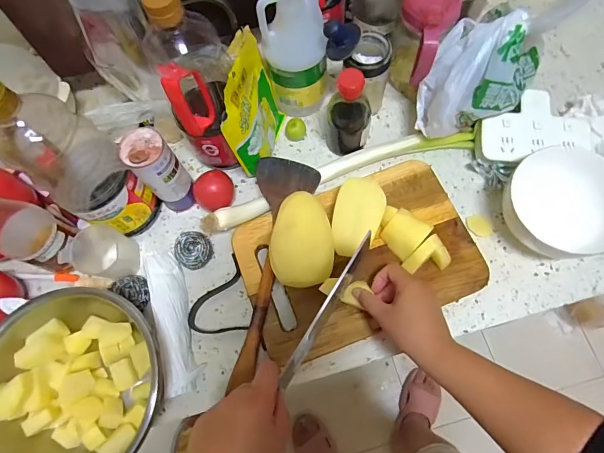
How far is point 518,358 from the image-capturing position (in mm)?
1224

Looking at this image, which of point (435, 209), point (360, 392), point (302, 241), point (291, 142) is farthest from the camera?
point (360, 392)

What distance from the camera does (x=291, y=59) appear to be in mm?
503

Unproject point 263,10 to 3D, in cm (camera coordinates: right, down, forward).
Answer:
(-4.5, -25.6, 44.6)

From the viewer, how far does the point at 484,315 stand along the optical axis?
0.491 metres

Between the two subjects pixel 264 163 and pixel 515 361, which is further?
pixel 515 361

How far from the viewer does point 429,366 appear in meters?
0.367

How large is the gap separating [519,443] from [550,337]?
1.146 m

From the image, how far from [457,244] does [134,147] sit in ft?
1.384

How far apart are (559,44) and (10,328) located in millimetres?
901

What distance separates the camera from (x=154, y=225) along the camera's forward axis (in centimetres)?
55.4

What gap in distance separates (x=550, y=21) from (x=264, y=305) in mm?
471

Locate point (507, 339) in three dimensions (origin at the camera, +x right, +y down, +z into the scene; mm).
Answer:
(678, 373, 1246)

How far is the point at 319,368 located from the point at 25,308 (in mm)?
365

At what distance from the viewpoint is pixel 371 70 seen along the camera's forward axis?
0.503m

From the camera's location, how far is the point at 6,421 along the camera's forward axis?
43.3 centimetres

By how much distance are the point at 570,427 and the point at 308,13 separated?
0.494 meters

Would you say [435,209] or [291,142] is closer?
[435,209]

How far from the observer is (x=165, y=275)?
499 mm

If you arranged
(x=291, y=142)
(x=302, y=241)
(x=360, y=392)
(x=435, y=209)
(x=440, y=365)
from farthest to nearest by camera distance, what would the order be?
(x=360, y=392) > (x=291, y=142) > (x=435, y=209) > (x=302, y=241) > (x=440, y=365)

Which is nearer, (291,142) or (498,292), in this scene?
(498,292)

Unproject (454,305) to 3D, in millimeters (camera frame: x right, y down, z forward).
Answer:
(202, 104, 497)

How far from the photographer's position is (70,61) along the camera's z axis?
557mm
